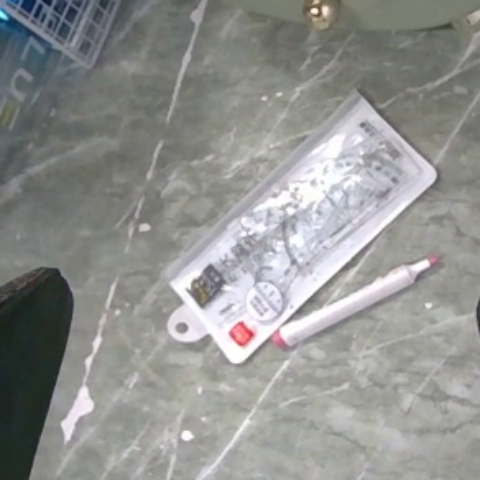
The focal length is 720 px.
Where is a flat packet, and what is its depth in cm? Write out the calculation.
Location: (298, 227)
Endpoints: (181, 340), (398, 133)
Size in pixels = sqrt((398 - 181)**2 + (340 - 133)**2) = 300 px
Physical size ~ 19.0 cm
Depth = focal length * physical size / size in pixels = 720 * 19.0 / 300 = 45.6 cm
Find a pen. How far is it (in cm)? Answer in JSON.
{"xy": [355, 298], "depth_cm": 42.9}
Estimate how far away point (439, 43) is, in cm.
46.3
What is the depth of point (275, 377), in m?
0.440
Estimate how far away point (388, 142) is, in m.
0.452
